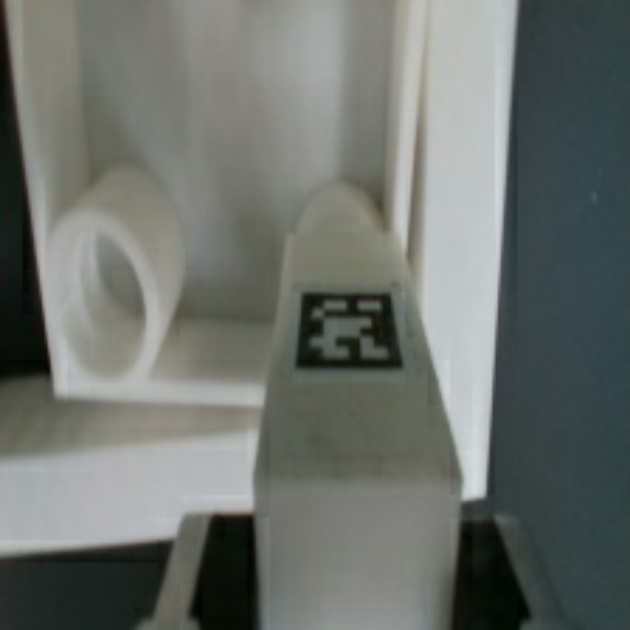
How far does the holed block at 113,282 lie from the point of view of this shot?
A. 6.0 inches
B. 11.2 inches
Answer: A
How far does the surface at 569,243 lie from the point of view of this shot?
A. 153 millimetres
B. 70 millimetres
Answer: A
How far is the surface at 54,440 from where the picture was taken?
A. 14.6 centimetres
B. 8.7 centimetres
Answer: A
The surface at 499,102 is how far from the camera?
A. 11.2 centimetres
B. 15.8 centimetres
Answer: A
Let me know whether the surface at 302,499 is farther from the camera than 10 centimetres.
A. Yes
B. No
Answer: B
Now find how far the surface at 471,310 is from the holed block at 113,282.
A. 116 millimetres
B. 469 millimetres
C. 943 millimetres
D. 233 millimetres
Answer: A
